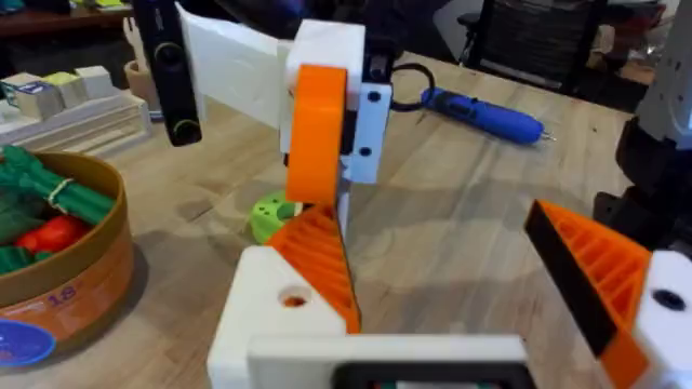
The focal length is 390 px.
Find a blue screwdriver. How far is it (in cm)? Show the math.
Pixel: (510, 124)
Endpoints: (484, 129), (493, 104)
Apparent size = √((493 − 484)² + (129 − 104)²) = 27 px
Real size ≈ 4.3 cm
Distance from the camera = focal length × real size ÷ apparent size = 390 × 4.3 ÷ 27 = 62.1 cm
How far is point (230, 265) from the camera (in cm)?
36.8
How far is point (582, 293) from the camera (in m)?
0.125
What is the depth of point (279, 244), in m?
0.137
